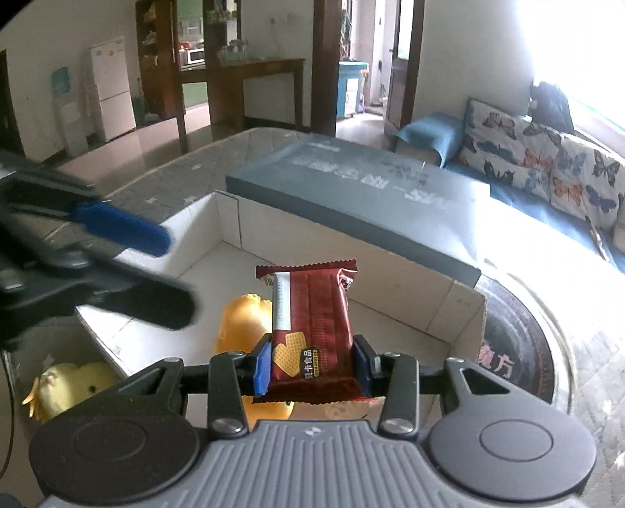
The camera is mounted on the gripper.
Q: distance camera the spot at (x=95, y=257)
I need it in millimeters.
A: 74 millimeters
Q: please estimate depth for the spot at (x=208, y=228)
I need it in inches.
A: 11.7 inches
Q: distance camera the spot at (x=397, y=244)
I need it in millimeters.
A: 237 millimeters
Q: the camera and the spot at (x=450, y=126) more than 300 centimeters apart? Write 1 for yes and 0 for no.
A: 0
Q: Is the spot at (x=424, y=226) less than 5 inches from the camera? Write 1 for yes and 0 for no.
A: 0
